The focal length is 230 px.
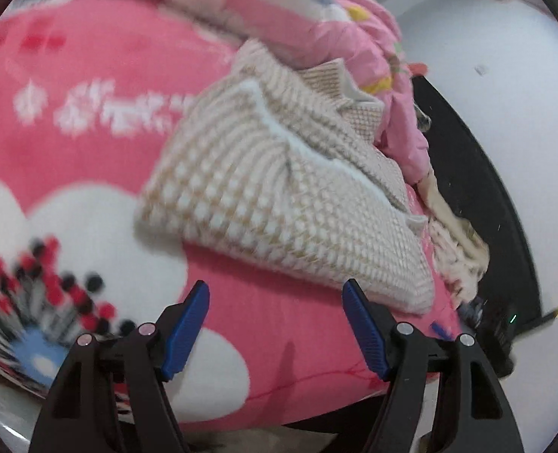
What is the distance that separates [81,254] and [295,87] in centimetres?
31.8

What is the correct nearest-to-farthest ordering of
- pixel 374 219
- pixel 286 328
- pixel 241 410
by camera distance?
pixel 241 410 → pixel 286 328 → pixel 374 219

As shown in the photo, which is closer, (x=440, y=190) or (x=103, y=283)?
(x=103, y=283)

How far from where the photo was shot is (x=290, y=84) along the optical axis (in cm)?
28.5

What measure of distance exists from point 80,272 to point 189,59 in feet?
0.875

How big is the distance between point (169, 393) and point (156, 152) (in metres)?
0.157

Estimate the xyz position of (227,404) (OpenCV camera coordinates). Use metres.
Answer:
(-0.032, 0.109, 0.110)

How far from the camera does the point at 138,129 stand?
0.458ft

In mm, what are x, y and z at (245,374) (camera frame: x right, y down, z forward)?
(-22, 98, 130)

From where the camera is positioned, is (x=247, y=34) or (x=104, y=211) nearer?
(x=104, y=211)

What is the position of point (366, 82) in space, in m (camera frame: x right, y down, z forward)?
(0.197, -0.322, 0.421)

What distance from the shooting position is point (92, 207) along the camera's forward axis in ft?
0.331

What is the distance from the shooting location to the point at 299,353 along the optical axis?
16.2 cm

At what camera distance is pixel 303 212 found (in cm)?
16.7

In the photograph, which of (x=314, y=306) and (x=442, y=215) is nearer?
(x=314, y=306)

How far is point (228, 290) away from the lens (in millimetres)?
146

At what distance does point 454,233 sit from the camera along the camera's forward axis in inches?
25.18

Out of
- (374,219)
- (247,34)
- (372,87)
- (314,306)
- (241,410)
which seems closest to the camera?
(241,410)

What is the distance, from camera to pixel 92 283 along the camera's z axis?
88mm

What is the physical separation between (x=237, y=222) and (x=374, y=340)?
0.314 feet

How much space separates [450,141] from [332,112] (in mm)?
1032

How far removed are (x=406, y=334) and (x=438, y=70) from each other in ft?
6.209

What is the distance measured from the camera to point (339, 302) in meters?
0.215
